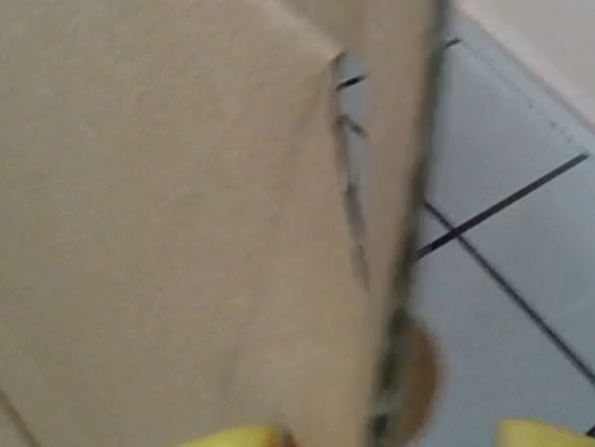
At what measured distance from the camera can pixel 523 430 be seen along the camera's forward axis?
8.4 cm

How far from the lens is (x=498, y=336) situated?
1.009 feet

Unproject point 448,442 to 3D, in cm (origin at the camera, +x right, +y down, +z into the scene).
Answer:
(5.6, 8.0, 27.8)

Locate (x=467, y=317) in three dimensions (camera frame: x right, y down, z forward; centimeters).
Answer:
(7.1, 3.9, 31.2)

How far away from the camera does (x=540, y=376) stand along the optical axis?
299 mm

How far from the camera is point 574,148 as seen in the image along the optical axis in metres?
0.382

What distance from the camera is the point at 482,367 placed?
0.298 metres

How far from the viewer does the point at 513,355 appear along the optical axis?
303 millimetres

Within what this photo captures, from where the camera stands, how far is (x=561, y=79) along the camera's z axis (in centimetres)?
41.7

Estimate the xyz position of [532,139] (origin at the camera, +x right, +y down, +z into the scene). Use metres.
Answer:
(0.122, -0.044, 0.381)

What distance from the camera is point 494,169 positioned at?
0.364 metres

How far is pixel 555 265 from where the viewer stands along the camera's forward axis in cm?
33.4
